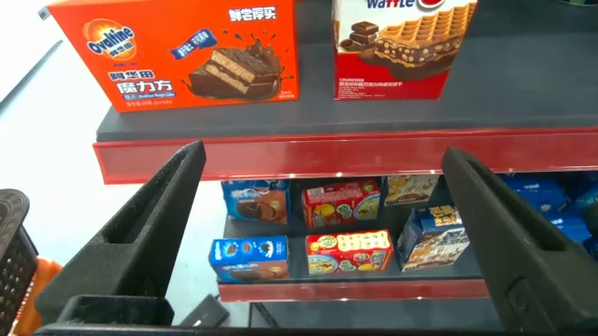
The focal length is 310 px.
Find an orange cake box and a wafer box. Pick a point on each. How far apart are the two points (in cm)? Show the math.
Orange cake box: at (175, 54), depth ≈ 23.3 cm
Wafer box: at (399, 36), depth ≈ 22.6 cm
Difference in the image plane ≈ 16.6 cm
Depth difference = 23.3 − 22.6 = 0.7 cm
Straight-line distance = √(difference in the image plane² + depth difference²) = √(16.6² + 0.7²) = 16.6 cm
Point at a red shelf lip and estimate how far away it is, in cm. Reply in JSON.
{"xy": [468, 288], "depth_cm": 53.0}
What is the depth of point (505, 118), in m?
0.259
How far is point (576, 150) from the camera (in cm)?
25.7
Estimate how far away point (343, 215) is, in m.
0.567
